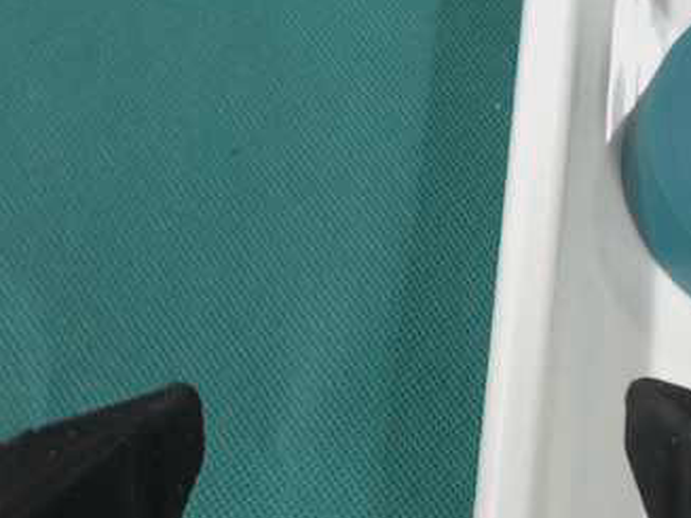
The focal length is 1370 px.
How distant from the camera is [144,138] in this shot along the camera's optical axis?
0.278m

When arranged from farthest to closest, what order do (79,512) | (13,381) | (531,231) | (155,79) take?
(155,79) → (13,381) → (531,231) → (79,512)

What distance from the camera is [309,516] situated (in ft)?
0.827

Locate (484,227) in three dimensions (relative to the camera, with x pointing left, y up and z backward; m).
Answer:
(-0.028, 0.006, -0.279)

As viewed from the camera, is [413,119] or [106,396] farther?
[413,119]

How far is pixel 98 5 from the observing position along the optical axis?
28.8 cm

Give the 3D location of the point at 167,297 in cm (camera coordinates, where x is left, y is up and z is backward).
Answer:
(3.4, -0.7, -26.6)

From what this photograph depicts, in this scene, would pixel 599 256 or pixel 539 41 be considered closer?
pixel 539 41

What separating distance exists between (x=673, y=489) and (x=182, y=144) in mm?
163

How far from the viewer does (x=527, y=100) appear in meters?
0.242

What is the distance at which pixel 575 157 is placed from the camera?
28.6 centimetres

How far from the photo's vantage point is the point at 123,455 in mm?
130

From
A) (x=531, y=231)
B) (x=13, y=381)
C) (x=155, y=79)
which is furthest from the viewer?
(x=155, y=79)

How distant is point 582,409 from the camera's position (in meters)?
0.264

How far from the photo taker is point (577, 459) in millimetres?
260

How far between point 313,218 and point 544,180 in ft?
0.190

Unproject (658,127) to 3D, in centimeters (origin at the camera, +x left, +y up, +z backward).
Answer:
(-6.2, 2.6, -27.0)

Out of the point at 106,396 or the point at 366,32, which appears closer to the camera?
the point at 106,396

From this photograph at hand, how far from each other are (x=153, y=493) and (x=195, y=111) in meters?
0.152

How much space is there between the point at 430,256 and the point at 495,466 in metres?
0.069

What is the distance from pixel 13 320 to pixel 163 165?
4.3 cm

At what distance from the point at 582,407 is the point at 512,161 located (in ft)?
0.180

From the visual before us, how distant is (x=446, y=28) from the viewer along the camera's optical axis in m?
0.296
